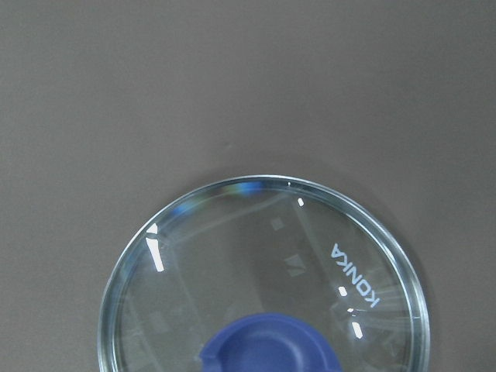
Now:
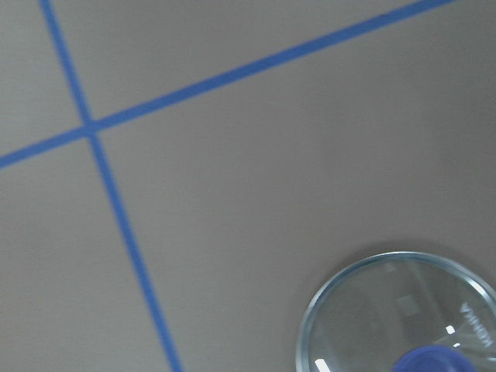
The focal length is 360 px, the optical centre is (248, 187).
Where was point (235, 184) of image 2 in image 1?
out of view
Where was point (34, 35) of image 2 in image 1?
out of view
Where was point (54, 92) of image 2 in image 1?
out of view
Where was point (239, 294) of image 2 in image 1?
out of view
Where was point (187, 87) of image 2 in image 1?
out of view
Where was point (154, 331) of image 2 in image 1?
out of view
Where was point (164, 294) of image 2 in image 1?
out of view
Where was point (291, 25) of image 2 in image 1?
out of view
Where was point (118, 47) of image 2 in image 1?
out of view
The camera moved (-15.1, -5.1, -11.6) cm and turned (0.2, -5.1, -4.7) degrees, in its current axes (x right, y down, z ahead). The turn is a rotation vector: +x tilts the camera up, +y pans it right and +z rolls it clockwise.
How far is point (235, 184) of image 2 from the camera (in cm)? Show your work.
Match in image 1: out of view, so can't triangulate
Estimated depth ≈ 33.2 cm
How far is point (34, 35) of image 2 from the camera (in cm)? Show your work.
Match in image 1: out of view, so can't triangulate
Estimated depth ≈ 34.7 cm
